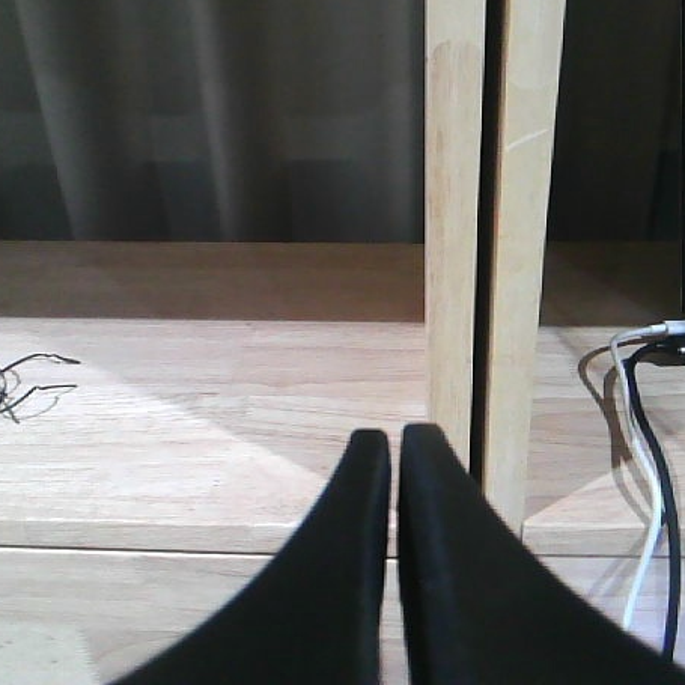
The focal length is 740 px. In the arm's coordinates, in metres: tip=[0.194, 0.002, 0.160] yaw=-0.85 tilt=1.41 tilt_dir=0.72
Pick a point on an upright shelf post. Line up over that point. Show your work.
Upright shelf post: pixel (521, 203)
Where the gripper would land: below the image
Gap right in the image ≈ 0.045 m
Gap up in the image ≈ 0.145 m
Image right, in the arm's axes = (cos(yaw), sin(yaw)) = (cos(-0.85), sin(-0.85)) = (0.660, -0.751)
Image up, in the arm's axes = (-sin(yaw), cos(yaw)) = (0.751, 0.660)
Move = gap right × image right + gap up × image up = 0.045 × (0.660, -0.751) + 0.145 × (0.751, 0.660) = (0.139, 0.062) m
Goal = tip + move = (0.194, 0.002) + (0.139, 0.062) = (0.333, 0.064) m
Length of the move = √(0.139² + 0.062²) = 0.152 m
Lined up before moving (within 0.02 m)? 0.152 ≥ 0.02, so no
